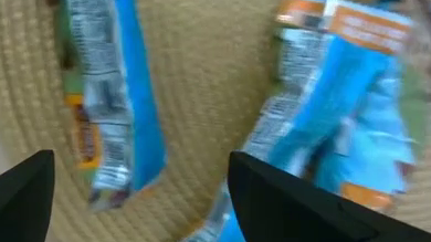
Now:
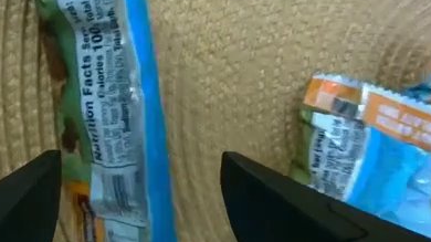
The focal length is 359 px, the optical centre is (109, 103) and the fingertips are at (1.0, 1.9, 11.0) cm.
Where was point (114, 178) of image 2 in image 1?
[101, 84]
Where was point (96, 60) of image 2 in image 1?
out of view
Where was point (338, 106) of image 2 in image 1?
[307, 21]
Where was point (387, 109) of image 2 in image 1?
[352, 21]
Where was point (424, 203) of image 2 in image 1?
[390, 106]
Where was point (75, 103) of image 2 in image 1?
[67, 24]
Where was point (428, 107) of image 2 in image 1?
[393, 16]
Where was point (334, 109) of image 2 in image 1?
[303, 24]
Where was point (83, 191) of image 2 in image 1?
[79, 101]
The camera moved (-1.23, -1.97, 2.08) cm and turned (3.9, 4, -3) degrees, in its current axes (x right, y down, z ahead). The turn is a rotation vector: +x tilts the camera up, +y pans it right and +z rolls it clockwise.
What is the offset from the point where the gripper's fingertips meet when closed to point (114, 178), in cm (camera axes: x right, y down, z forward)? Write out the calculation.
Match in image 1: (101, 84)
Lens distortion: small
With the camera's turn undone = (101, 84) rotated by (-3.9, -4, 3) degrees = (76, 107)
Shift in y = 107 - 178 = -71 px
Pixels from centre = 107 - 103 = 4 px
Depth = (focal length * move down - pixels from centre * move ahead) / shift = (359 * (-1.97) - 4 * 2.08) / (-71) = (-707.23 - 8.32) / (-71) = -715.55 / (-71) = 10.1 cm
Right of the camera = (x - centre x) * depth / focal length = (114 - 109) * 10.1 / 359 = 0.1 cm
Down from the camera = (y - centre y) * depth / focal length = (178 - 103) * 10.1 / 359 = 2.1 cm
From the fingertips = (right, down, depth) - fingertips = (0.1, 2.1, 10.1) - (1.0, 1.9, 11.0) = (-0.9, 0.2, -0.9) cm
Between the fingers? yes
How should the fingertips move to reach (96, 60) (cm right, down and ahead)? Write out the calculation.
Match in image 1: out of view, so can't triangulate
Estimated depth: about 9.2 cm
Right of the camera = (x - centre x) * depth / focal length = (96 - 109) * 9.2 / 359 = -0.3 cm
Down from the camera = (y - centre y) * depth / focal length = (60 - 103) * 9.2 / 359 = -1.1 cm
From the fingertips = (right, down, depth) - fingertips = (-0.3, -1.1, 9.2) - (1.0, 1.9, 11.0) = (-1.3, -3.0, -1.8) cm
Between the fingers? no
